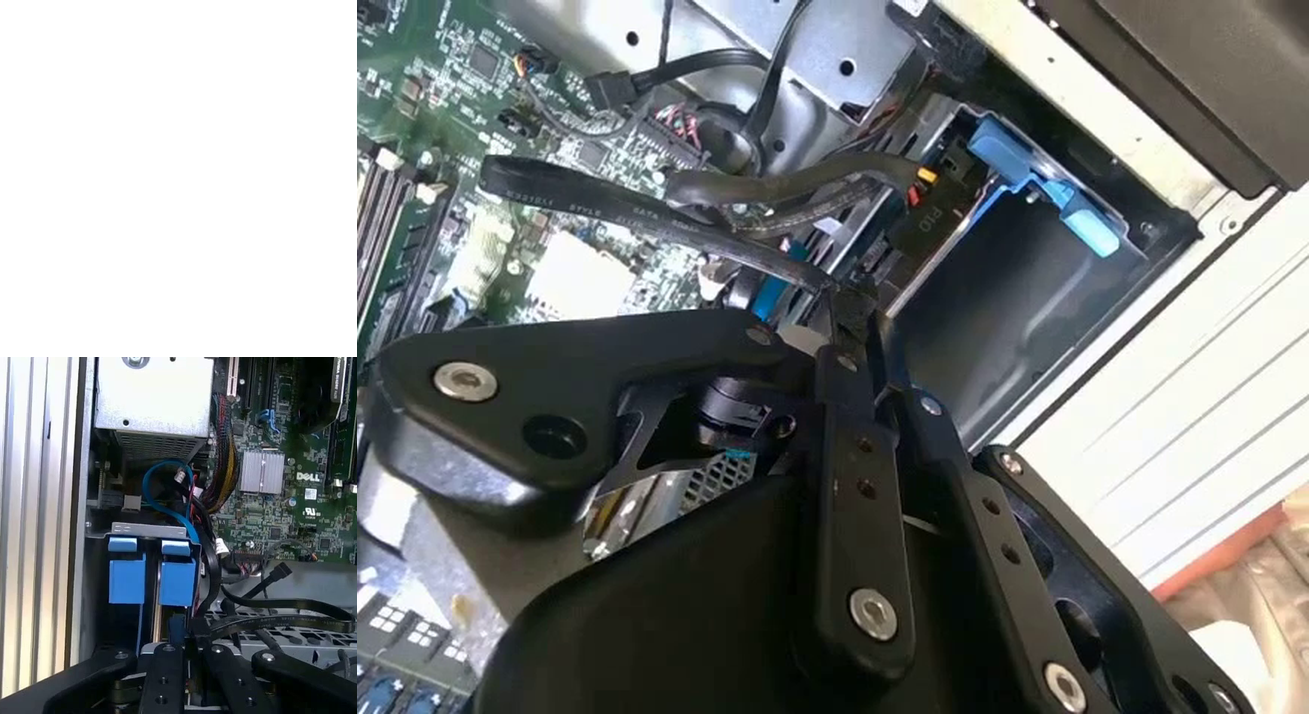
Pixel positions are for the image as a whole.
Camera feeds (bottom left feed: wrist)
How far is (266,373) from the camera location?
0.31 m

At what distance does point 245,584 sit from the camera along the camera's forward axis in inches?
13.00

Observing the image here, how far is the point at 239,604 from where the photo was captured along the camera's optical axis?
1.032 ft

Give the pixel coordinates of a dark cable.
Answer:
[281,621]

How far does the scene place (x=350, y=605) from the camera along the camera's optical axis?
1.168 ft

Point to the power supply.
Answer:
(155, 402)

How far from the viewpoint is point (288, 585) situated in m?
0.34

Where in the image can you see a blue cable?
[148, 488]

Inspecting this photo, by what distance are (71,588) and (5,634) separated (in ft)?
0.72

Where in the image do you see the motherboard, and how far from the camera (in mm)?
(296, 499), 324 mm

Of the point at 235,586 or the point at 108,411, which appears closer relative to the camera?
the point at 108,411

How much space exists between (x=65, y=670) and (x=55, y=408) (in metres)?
0.30

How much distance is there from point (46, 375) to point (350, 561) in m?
0.39

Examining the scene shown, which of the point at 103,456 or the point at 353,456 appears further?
the point at 353,456

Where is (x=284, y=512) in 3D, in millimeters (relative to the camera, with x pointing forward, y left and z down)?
(324, -114, -24)

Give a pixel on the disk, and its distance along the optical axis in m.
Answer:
(177, 574), 0.176 m

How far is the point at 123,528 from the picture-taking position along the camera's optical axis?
6.69 inches

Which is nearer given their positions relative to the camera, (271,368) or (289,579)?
(271,368)

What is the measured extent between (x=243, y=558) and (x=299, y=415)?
15.4 cm

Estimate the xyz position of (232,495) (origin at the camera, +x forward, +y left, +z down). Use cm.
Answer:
(31.5, -5.7, -4.3)

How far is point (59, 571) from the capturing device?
1.041ft

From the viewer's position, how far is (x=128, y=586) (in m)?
0.17
